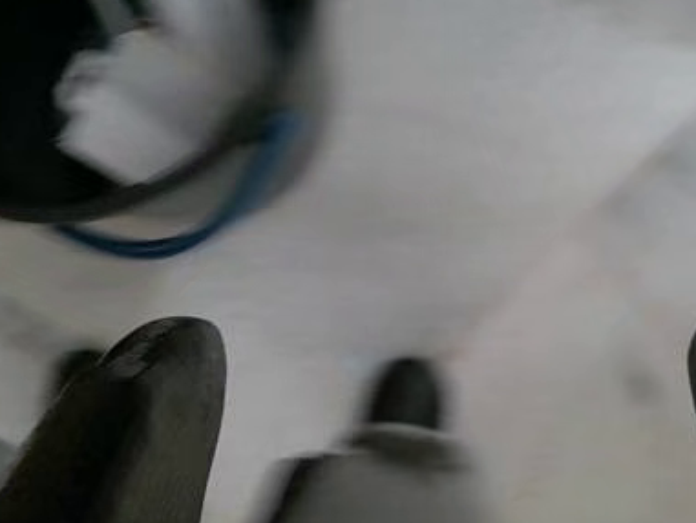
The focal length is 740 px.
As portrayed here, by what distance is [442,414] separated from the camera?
2.014 feet

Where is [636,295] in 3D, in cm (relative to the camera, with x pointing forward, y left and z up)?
(60.4, -23.6, -2.8)

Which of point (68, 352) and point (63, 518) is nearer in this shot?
point (63, 518)

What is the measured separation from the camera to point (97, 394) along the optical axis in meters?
0.073

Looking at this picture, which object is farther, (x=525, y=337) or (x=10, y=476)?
(x=525, y=337)

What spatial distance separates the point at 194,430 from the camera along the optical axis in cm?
8.9

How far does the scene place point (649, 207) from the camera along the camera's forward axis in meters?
0.608

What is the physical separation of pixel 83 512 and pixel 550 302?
1.909 ft

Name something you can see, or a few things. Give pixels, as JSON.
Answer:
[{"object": "bin", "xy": [61, 21]}]

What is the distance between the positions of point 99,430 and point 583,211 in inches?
23.19

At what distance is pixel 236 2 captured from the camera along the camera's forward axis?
19.81 inches

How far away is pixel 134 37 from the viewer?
1.728 feet

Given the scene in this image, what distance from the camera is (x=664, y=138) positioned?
61.0cm

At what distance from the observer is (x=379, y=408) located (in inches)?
23.56

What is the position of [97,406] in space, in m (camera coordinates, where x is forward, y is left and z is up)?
(0.071, 0.024, -0.014)

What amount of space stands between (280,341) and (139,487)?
22.24 inches

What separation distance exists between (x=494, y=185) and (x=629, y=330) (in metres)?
0.162

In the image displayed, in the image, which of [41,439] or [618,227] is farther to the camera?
[618,227]
